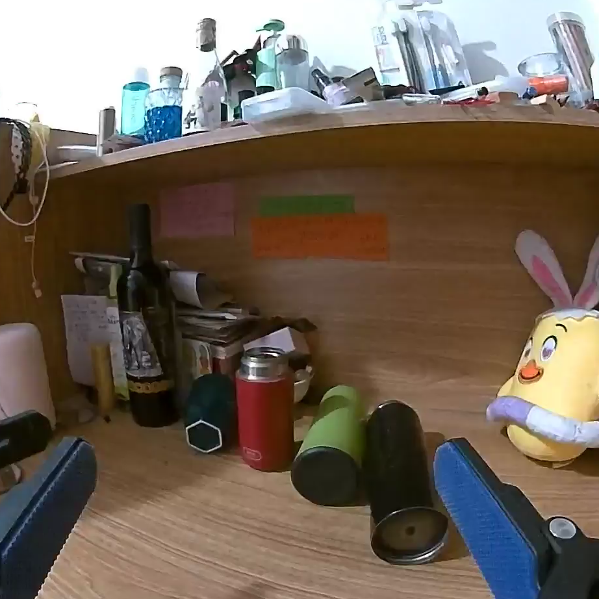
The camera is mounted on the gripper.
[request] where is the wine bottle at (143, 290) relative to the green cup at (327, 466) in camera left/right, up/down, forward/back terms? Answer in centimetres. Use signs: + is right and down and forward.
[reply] -20.9, -17.3, 14.0
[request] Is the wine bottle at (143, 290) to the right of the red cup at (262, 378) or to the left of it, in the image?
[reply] left
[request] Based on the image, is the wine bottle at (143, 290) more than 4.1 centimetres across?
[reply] yes
